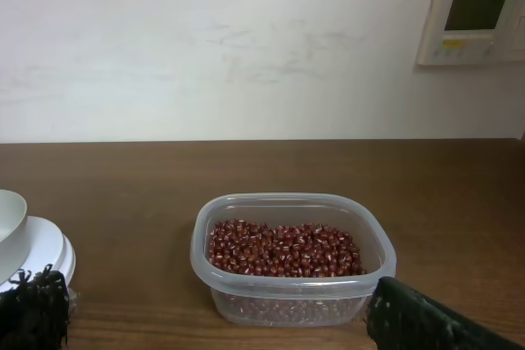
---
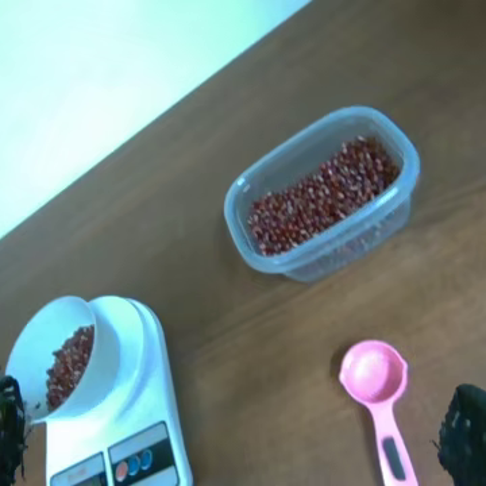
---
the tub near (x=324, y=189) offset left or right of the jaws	right: 0.075m
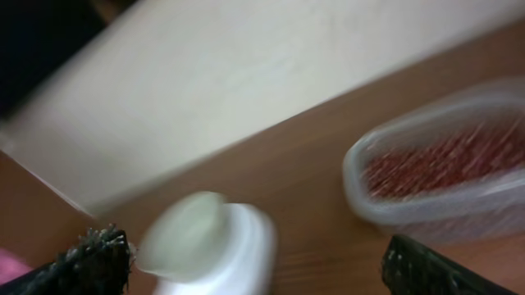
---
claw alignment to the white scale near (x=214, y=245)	left: 0.052m, down: 0.150m
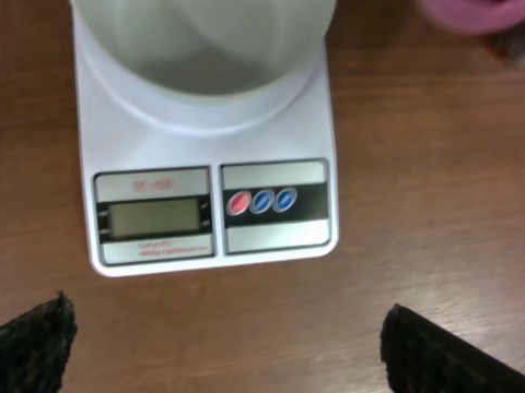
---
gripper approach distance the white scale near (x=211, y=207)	0.120m
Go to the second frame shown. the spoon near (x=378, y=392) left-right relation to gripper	right
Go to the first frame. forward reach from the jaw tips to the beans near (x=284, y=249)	0.158m
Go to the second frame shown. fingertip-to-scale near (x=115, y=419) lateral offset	left: 0.117m
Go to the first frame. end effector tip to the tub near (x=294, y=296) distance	0.146m
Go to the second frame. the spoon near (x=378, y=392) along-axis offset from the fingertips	0.171m
